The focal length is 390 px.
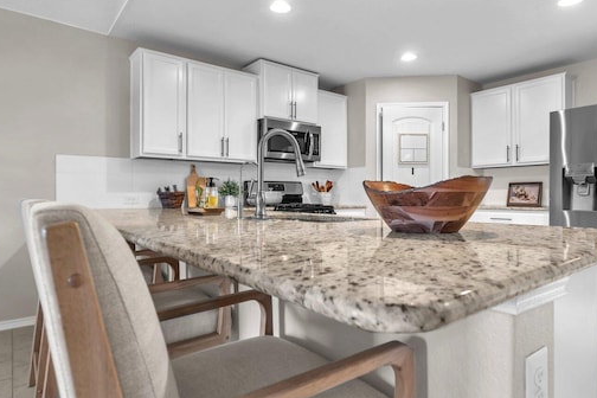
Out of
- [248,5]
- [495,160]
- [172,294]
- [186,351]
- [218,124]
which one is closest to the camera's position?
[186,351]

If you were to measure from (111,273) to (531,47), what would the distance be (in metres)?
4.29

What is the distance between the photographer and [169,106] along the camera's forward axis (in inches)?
132

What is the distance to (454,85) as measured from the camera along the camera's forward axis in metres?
4.43

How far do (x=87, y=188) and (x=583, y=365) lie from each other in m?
3.42

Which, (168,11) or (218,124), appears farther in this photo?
(218,124)

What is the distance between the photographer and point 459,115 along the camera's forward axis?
445 centimetres

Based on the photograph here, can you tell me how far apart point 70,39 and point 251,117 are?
1.60 m

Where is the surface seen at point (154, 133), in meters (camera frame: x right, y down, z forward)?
(-1.19, -0.54, 3.29)

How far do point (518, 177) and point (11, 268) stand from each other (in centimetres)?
493

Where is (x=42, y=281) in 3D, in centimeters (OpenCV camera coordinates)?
(-31, 10, 47)

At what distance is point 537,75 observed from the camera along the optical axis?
4.28 meters

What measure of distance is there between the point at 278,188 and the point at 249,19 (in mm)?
1786

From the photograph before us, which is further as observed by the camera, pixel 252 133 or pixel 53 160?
pixel 252 133

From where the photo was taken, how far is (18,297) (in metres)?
3.04

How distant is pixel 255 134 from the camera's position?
12.9 feet

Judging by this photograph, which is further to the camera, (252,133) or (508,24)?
(252,133)

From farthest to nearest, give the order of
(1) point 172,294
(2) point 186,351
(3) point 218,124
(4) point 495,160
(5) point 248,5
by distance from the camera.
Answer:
(4) point 495,160 > (3) point 218,124 > (5) point 248,5 > (1) point 172,294 > (2) point 186,351

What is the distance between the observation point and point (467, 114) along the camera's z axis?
15.0 ft

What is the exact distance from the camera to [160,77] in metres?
3.31

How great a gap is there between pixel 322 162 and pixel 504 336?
3914mm

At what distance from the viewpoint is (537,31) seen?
332 cm

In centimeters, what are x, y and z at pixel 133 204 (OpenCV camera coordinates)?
(-146, 5, 349)
